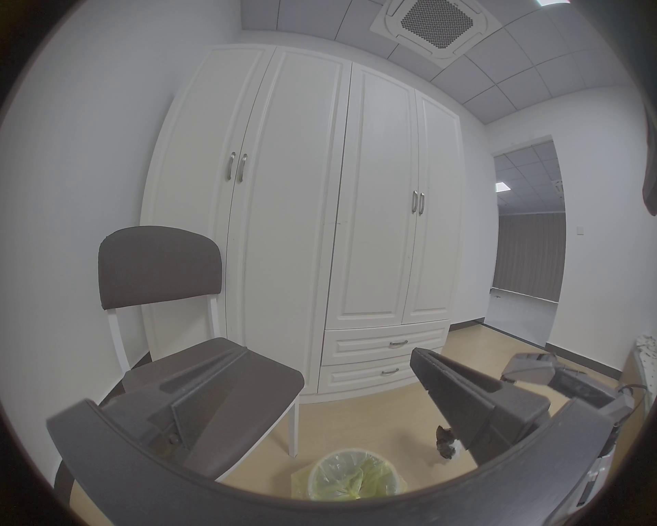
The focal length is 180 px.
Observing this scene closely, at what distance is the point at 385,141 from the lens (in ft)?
2.300

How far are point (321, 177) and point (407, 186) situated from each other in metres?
0.416

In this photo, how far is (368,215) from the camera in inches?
28.29

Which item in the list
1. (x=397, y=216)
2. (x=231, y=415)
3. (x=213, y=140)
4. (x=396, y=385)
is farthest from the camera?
(x=396, y=385)

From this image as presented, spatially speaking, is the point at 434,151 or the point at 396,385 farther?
the point at 396,385

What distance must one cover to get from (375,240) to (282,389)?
63.1cm

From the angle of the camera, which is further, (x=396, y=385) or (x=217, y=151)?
(x=396, y=385)

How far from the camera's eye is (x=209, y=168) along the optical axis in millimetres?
535

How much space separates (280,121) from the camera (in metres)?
0.577

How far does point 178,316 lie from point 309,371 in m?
0.607

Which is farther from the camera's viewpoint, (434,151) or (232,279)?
(434,151)

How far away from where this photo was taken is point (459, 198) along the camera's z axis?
85.5cm

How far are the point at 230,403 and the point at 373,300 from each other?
0.648m

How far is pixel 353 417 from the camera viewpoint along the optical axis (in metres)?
0.691

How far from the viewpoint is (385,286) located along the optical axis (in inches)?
30.70

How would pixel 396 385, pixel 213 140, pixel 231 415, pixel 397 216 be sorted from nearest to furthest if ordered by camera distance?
1. pixel 231 415
2. pixel 213 140
3. pixel 397 216
4. pixel 396 385

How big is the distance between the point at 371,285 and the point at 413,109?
0.976 metres

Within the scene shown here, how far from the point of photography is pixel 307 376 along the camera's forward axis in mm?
731

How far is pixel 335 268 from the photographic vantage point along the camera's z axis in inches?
27.79

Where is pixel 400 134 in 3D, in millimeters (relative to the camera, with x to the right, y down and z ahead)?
(352, -635, 715)

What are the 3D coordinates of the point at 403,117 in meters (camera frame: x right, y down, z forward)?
(0.387, -0.748, 0.710)

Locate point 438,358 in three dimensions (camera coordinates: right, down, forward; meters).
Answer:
(0.054, 0.047, 0.073)

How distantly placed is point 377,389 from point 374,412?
15.1cm
